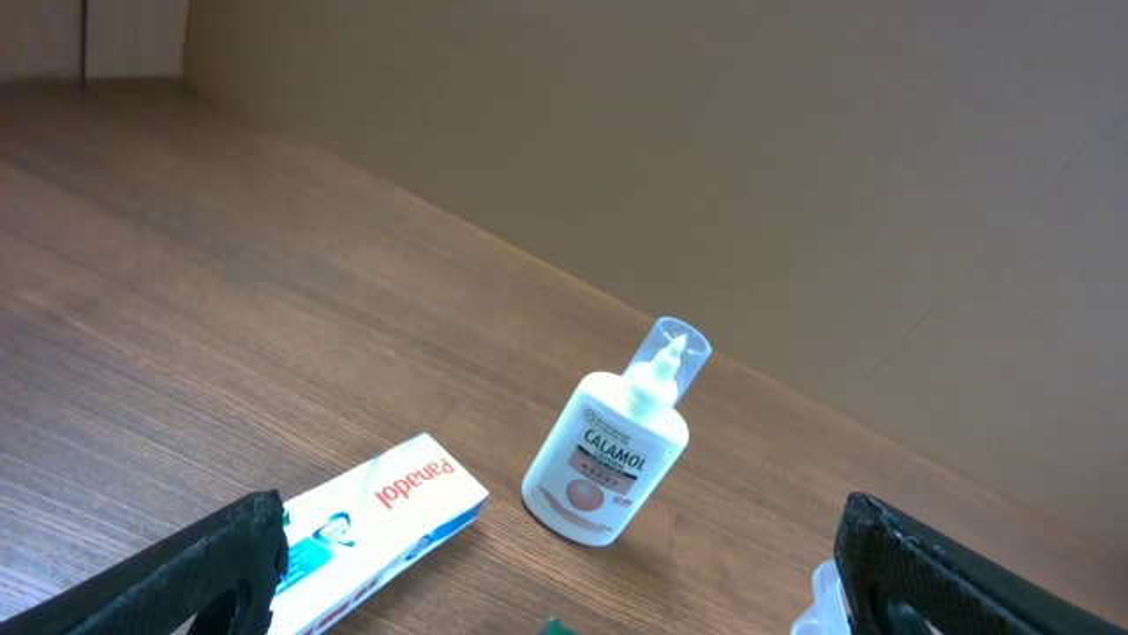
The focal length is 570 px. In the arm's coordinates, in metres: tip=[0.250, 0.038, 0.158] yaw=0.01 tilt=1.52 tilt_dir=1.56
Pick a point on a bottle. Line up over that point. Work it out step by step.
Bottle: at (612, 452)
Going straight down, the gripper lands: below the picture
Gap right in the picture ~ 0.074 m
Gap up in the picture ~ 0.153 m
Picture right, in the arm's axes = (cos(yaw), sin(yaw)) = (cos(0.01), sin(0.01)) = (1.000, 0.010)
Picture up, in the arm's axes = (-sin(yaw), cos(yaw)) = (-0.010, 1.000)
Move = gap right * picture right + gap up * picture up = 0.074 * (1.000, 0.010) + 0.153 * (-0.010, 1.000) = (0.072, 0.154) m
New position = tip + move = (0.250, 0.038) + (0.072, 0.154) = (0.322, 0.192) m
Length of the move = sqrt(0.072**2 + 0.154**2) = 0.170 m
Lined up before the move (within 0.02 m)? 0.170 >= 0.02, so no
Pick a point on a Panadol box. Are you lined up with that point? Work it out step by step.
Panadol box: at (379, 514)
Going straight down, the gripper lands: below the picture
Gap right in the picture ~ -0.023 m
Gap up in the picture ~ 0.110 m
Picture right, in the arm's axes = (cos(yaw), sin(yaw)) = (cos(0.01), sin(0.01)) = (1.000, 0.010)
Picture up, in the arm's axes = (-sin(yaw), cos(yaw)) = (-0.010, 1.000)
Move = gap right * picture right + gap up * picture up = -0.023 * (1.000, 0.010) + 0.110 * (-0.010, 1.000) = (-0.024, 0.110) m
New position = tip + move = (0.250, 0.038) + (-0.024, 0.110) = (0.226, 0.148) m
Length of the move = sqrt((-0.024)**2 + 0.110**2) = 0.113 m
Lined up (within 0.02 m)? 0.113 >= 0.02, so no
